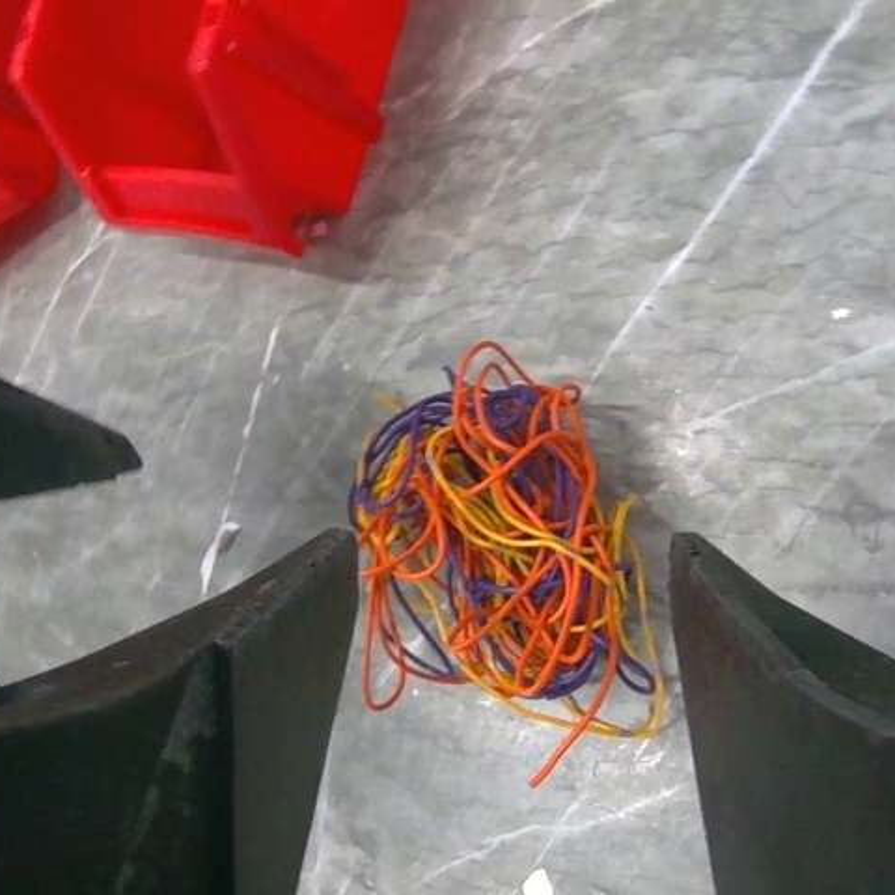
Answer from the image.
How far ahead, along the approach direction, is the glossy red plastic bin seen at (204, 97) from the gripper fingers? Answer in a sentence.
=> Along the tool axis, the glossy red plastic bin seen at (204, 97) sits beyond the tool tip by 15.7 centimetres.
how far sideways is the glossy red plastic bin seen at (204, 97) from the tool tip
Answer in a sentence.
=> Measured sideways from the fingers, the position of the glossy red plastic bin seen at (204, 97) is 9.8 centimetres left.
